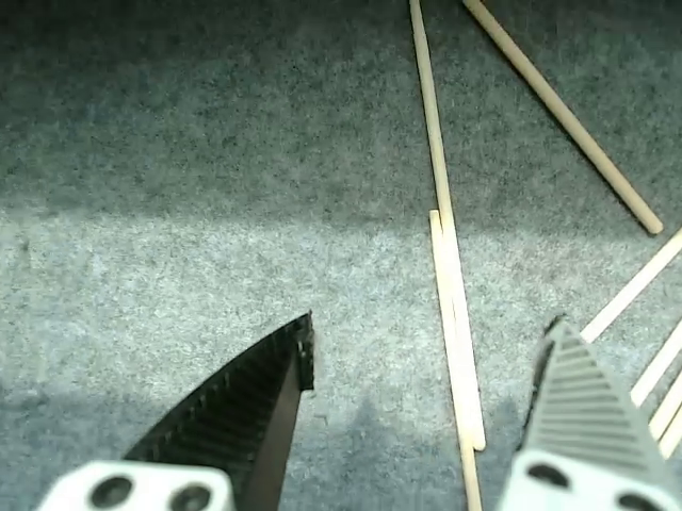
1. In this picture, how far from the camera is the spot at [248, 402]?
About 99 mm from the camera.
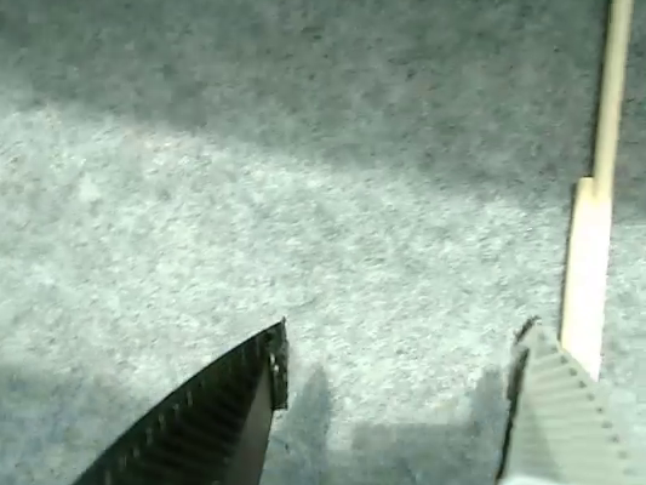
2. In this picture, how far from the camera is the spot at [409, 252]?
About 171 mm from the camera.
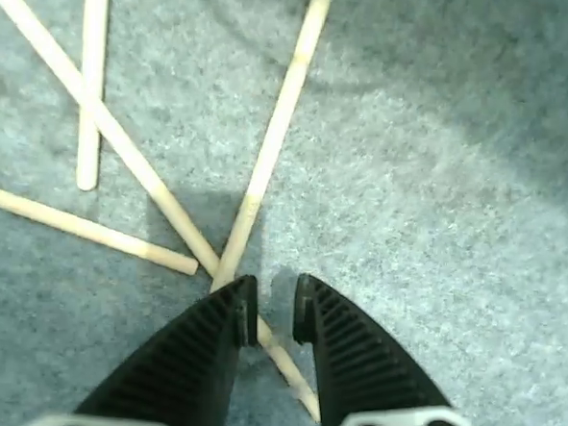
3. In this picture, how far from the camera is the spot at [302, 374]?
About 169 mm from the camera.
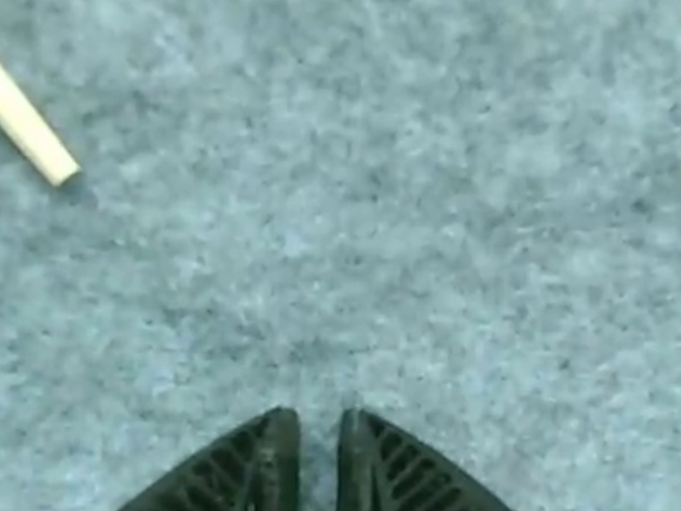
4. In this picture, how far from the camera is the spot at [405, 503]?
About 98 mm from the camera.
